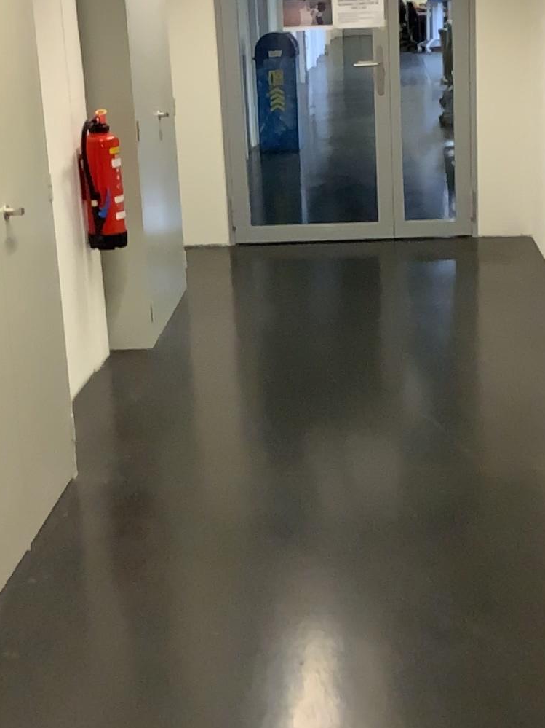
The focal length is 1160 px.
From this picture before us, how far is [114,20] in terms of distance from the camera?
15.7ft

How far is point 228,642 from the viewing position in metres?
2.87

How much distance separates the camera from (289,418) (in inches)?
167

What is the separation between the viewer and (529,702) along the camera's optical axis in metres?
2.58

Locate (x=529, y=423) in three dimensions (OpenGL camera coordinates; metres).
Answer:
(0.89, -0.21, -4.06)

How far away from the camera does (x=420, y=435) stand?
13.2 ft

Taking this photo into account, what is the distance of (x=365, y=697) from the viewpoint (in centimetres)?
263

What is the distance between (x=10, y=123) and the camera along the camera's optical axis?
130 inches

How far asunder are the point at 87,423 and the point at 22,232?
3.36ft

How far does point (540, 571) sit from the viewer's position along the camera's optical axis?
10.2ft

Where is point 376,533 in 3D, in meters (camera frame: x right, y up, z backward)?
(0.30, -0.48, -3.36)

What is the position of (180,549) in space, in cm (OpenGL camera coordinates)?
(-26, -51, -334)

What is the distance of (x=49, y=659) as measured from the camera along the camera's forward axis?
2.85 meters
